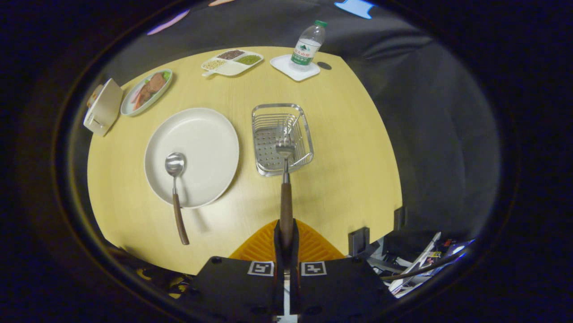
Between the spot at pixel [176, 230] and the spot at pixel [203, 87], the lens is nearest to the spot at pixel [176, 230].
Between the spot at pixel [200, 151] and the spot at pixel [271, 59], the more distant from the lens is the spot at pixel [271, 59].
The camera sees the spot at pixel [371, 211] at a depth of 0.323 metres.
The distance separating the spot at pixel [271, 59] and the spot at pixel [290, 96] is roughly 0.209 metres.
